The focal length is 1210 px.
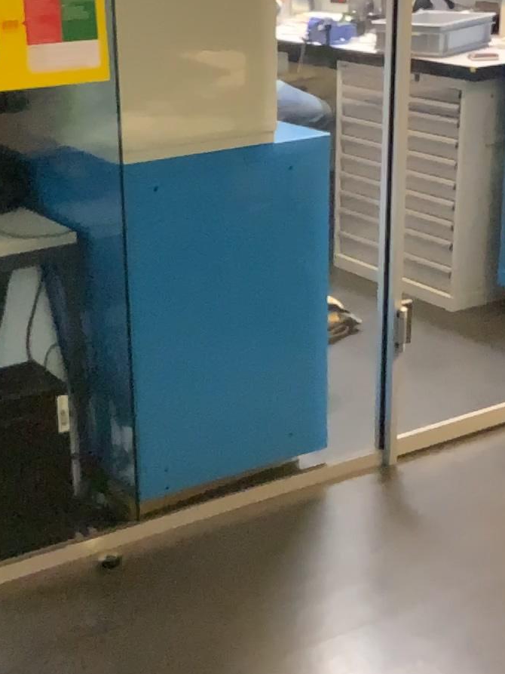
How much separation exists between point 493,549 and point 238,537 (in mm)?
601

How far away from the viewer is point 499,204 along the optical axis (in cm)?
438

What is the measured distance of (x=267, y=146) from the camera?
2910 millimetres

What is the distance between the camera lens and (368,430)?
3478 millimetres

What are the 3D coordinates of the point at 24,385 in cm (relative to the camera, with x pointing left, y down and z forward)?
(53, 11, 277)

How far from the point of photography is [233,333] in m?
3.00

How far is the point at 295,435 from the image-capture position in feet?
10.5

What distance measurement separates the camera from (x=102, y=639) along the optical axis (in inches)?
101

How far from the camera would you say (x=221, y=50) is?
2.74m

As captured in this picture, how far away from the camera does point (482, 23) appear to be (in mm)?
4268

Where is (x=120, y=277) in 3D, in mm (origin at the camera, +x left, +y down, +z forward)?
(311, -140, 2835)

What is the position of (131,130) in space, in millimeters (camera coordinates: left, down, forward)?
(272, -465, 2701)

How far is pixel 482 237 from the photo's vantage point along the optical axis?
14.5ft
